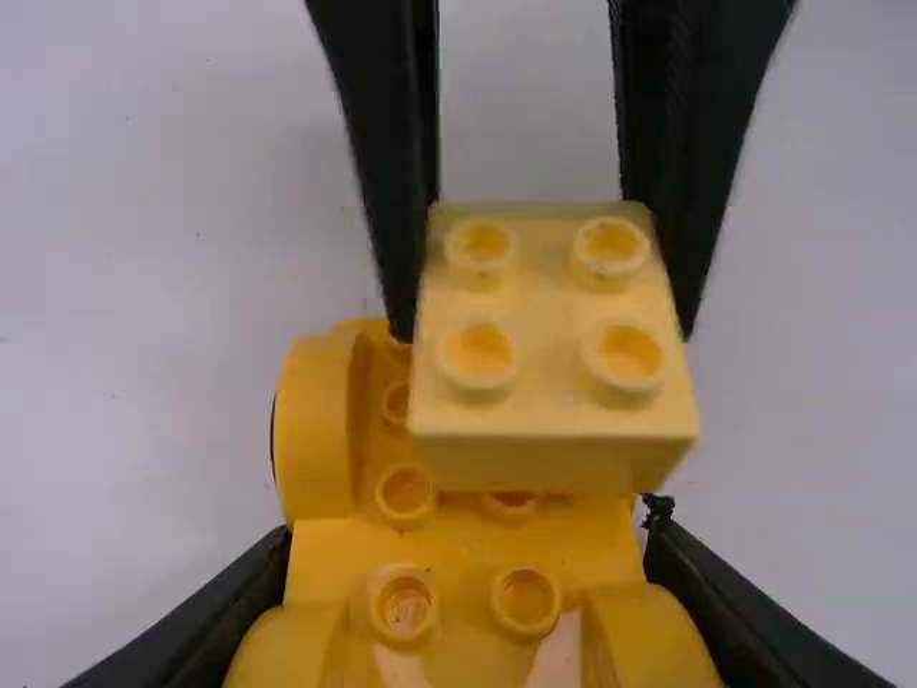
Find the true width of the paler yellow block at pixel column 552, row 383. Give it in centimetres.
It measures about 3.1 cm.

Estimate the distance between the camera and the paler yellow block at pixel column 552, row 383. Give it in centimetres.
Maybe 6.4 cm.

